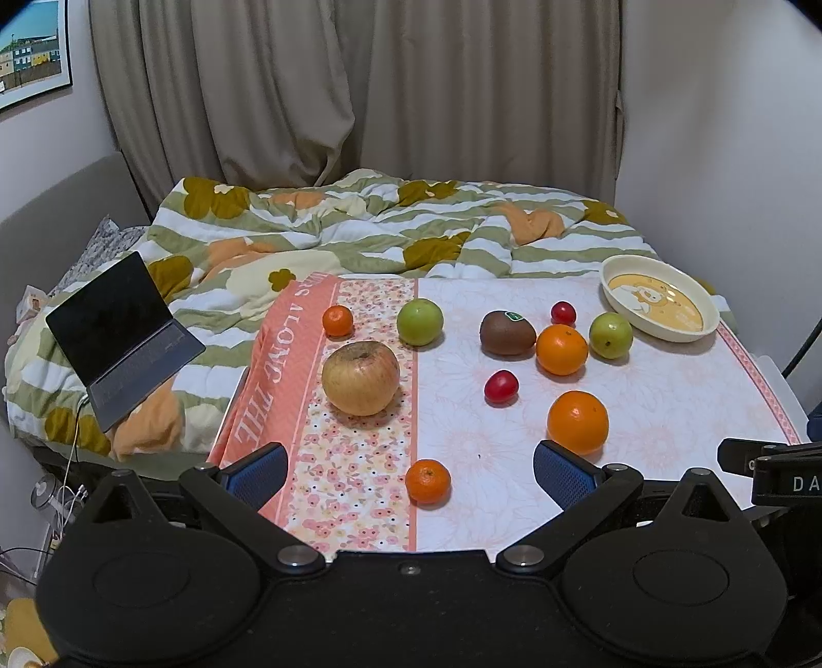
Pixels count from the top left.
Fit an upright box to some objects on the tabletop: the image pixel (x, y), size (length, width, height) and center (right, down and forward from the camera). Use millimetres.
1. orange fruit: [427, 481], [32, 29, 27], [13, 118, 286] mm
2. red cherry tomato: [503, 385], [32, 23, 22], [87, 54, 362] mm

